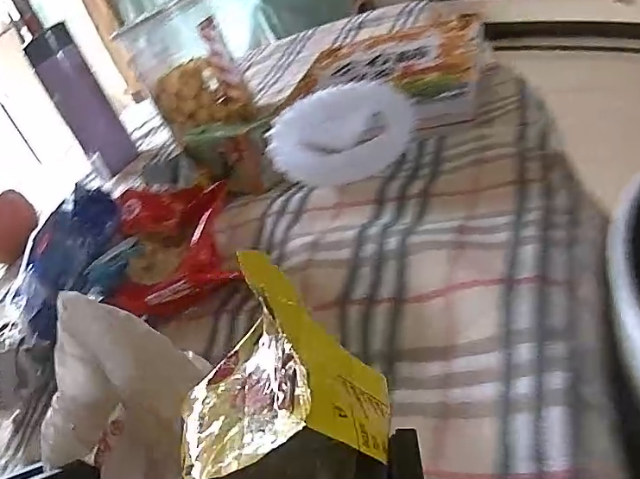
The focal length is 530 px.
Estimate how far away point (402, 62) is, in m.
0.388
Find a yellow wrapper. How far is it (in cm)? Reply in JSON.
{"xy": [279, 423], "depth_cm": 9.9}
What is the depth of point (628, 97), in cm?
124.4
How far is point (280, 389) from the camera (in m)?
0.105
